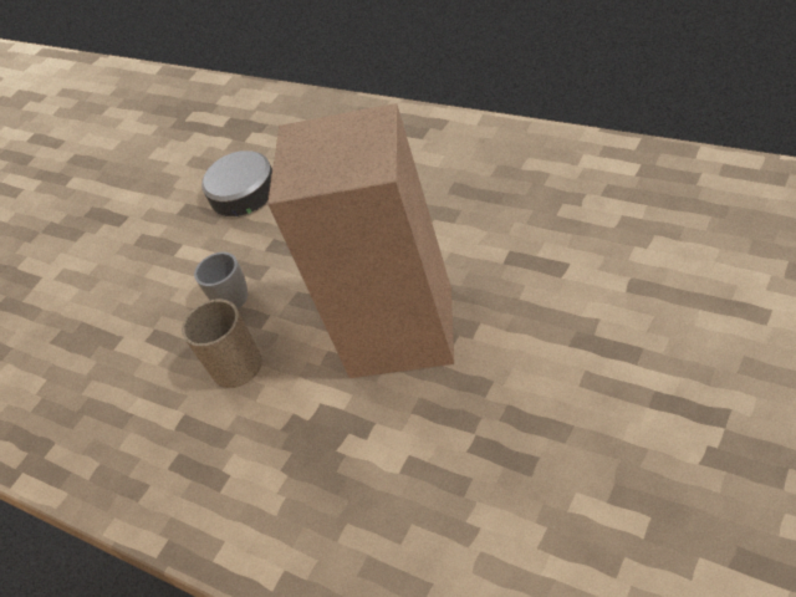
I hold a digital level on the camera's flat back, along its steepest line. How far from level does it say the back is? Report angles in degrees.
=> 43
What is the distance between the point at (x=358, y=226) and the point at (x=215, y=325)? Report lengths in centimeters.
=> 25.5
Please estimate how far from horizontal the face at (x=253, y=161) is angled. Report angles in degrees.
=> 1
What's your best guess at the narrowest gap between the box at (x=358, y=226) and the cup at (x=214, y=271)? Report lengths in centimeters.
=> 11.7
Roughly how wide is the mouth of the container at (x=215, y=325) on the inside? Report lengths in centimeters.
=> 5.2
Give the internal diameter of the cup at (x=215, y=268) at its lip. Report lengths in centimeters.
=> 4.2
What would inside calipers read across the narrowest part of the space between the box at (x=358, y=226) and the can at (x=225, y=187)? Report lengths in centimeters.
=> 20.3
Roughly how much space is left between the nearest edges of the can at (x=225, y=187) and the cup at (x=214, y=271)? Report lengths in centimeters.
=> 10.2
